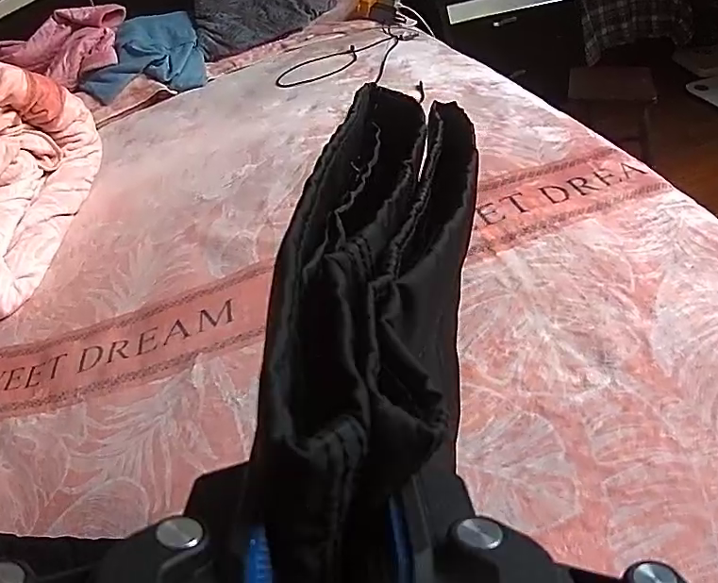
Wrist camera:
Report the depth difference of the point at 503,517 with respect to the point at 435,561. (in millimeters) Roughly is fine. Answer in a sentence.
It's 302 mm deeper.

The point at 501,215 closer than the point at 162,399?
No.

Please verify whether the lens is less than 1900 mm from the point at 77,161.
Yes.

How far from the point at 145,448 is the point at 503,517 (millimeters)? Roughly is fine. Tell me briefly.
About 334 mm.

